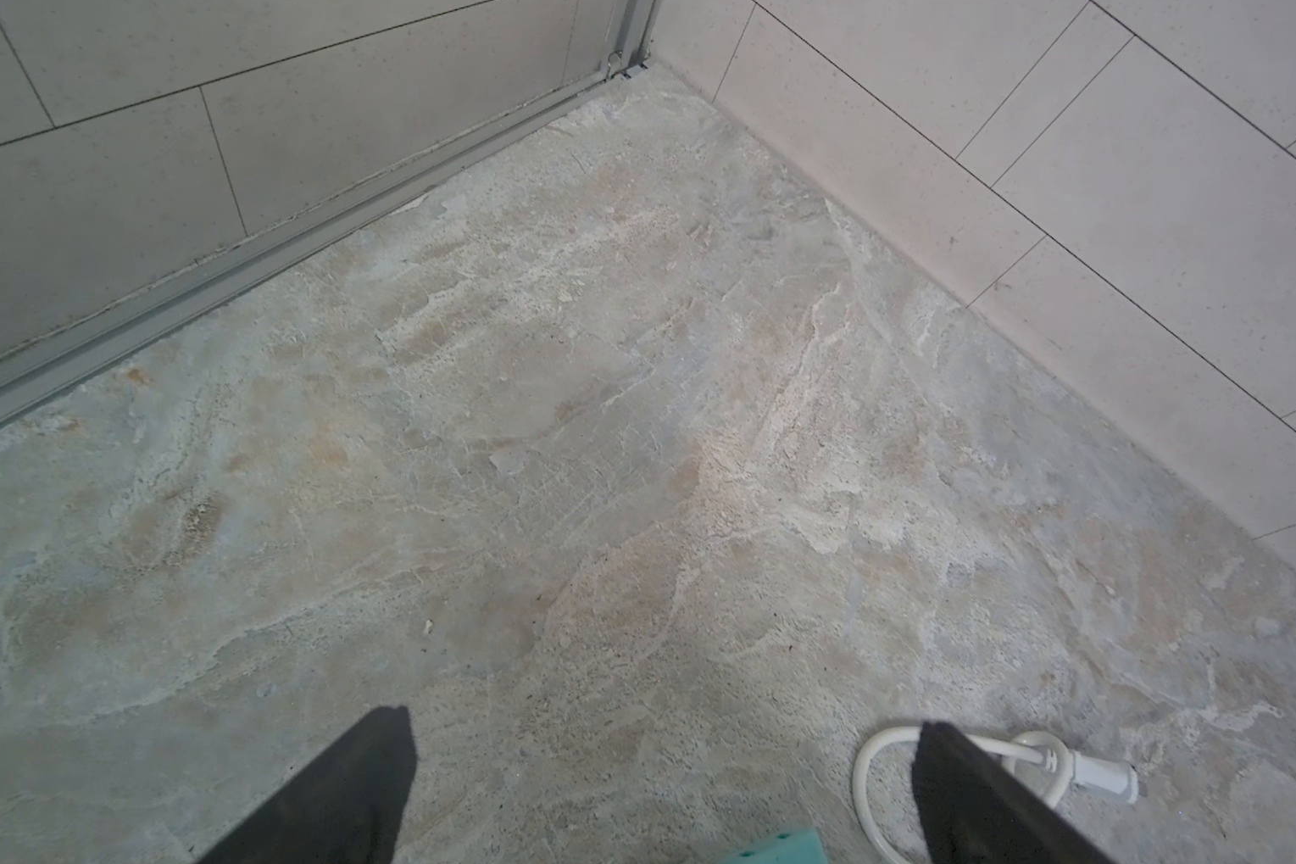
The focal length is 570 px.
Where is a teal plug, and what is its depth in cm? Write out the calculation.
Position in the image: (779, 852)
Opposite edges: (726, 857), (825, 857)
Apparent span = 825 - 726 = 99 px
Physical span: about 3.9 cm
Depth = focal length * physical span / apparent span = 570 * 3.9 / 99 = 22.5 cm
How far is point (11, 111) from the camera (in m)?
0.22
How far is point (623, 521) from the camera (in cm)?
29.0
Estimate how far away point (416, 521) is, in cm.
25.4
